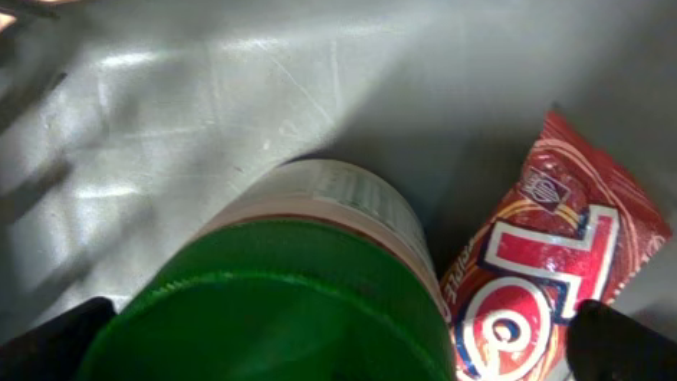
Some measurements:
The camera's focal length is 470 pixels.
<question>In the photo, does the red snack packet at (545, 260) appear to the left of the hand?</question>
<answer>no</answer>
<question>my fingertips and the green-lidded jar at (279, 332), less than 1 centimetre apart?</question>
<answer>no</answer>
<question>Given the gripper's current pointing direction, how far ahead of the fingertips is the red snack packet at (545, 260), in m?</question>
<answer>0.03 metres</answer>
